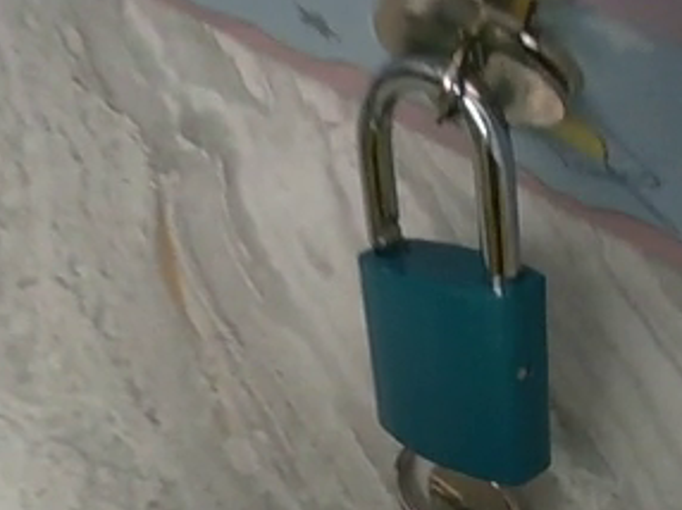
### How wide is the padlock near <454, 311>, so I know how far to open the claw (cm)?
1.9

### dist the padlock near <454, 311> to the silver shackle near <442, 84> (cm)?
2.4

